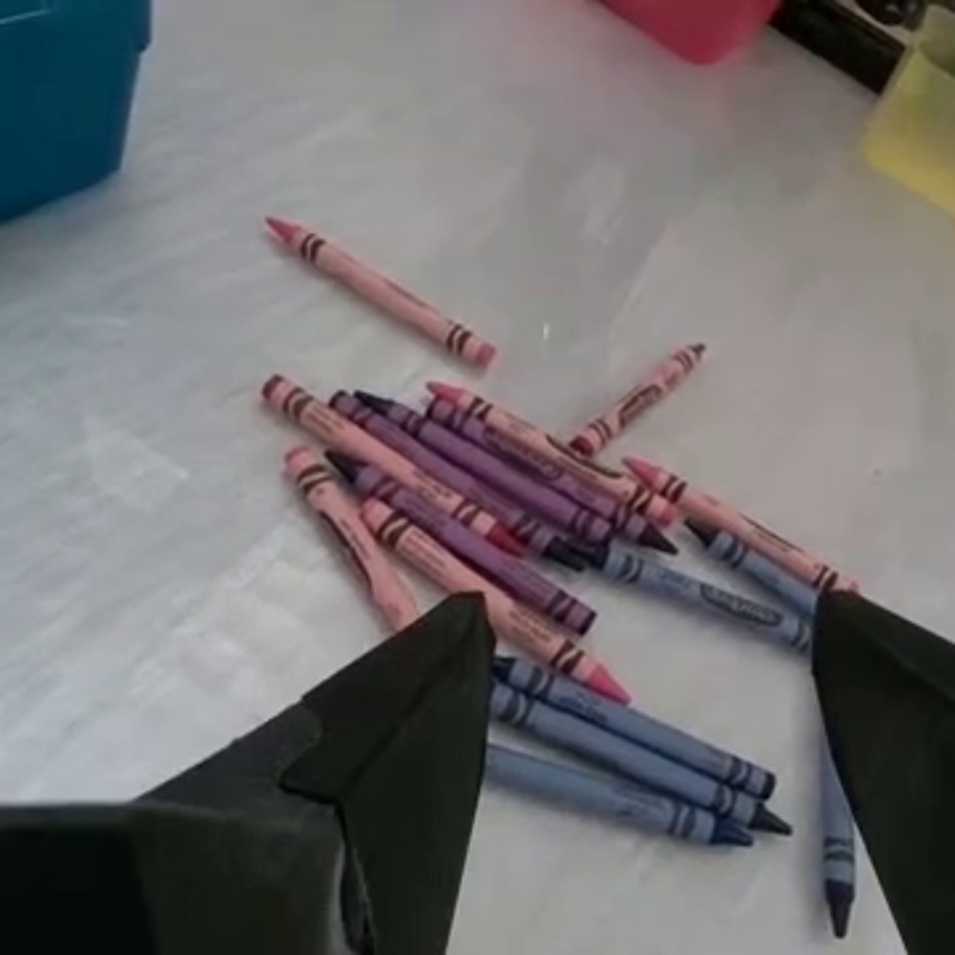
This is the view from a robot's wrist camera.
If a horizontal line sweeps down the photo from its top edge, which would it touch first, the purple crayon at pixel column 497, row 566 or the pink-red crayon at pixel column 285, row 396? the pink-red crayon
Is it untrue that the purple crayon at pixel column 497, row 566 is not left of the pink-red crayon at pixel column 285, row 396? no
